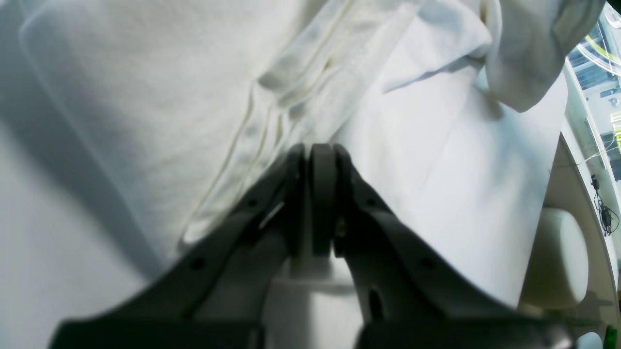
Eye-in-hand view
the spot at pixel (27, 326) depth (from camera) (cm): 7
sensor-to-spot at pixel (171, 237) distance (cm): 9
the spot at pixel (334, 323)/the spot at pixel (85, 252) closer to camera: spot at pixel (85, 252)
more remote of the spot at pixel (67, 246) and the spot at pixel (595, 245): spot at pixel (595, 245)
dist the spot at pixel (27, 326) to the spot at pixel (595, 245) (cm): 175
